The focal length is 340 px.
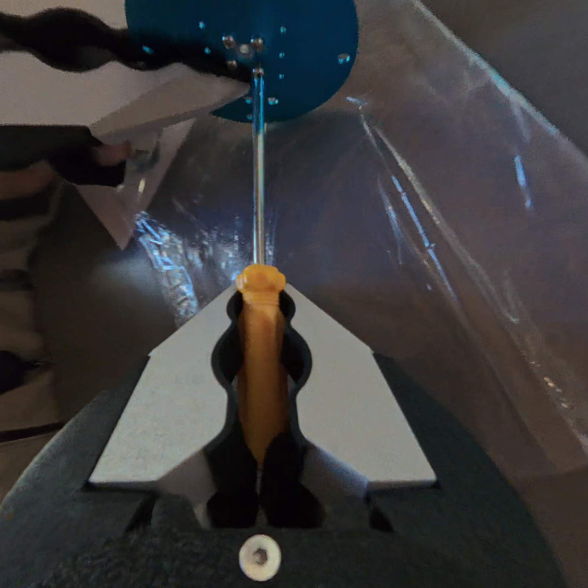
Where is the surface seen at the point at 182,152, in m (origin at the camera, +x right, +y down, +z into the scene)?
(-0.065, -0.079, 0.198)

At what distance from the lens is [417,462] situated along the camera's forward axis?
6.6 centimetres

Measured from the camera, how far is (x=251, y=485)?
0.102 m

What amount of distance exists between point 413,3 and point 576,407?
15.6cm

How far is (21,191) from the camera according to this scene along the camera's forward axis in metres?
0.208

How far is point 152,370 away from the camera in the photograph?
85 millimetres

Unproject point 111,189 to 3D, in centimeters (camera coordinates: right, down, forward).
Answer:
(-12.6, -7.0, 22.8)

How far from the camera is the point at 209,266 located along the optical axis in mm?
183

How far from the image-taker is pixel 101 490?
5.7cm

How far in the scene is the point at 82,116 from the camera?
12.9 cm

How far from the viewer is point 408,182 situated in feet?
0.459

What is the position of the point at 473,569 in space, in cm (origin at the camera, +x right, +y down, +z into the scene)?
(2.7, 4.2, 5.0)

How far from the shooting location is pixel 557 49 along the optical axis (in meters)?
0.123

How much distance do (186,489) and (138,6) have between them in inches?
5.68

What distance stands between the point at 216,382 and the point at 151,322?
5.44 inches
